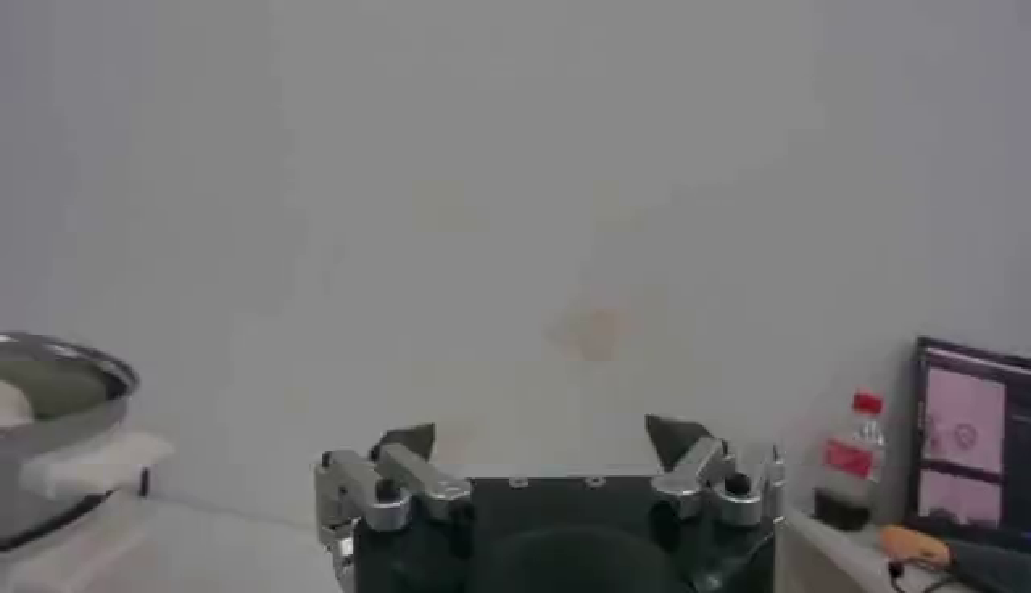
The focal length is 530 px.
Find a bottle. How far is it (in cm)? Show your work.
Pixel: (854, 447)
Endpoints: (840, 527), (864, 392)
Size in pixels = sqrt((864 - 840)^2 + (527 - 392)^2) = 137 px
Actual size: about 16.5 cm
Distance = focal length * actual size / size in pixels = 530 * 16.5 / 137 = 63.8 cm
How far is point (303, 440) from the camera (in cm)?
64.0
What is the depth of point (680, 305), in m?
0.660
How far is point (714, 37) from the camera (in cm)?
64.7
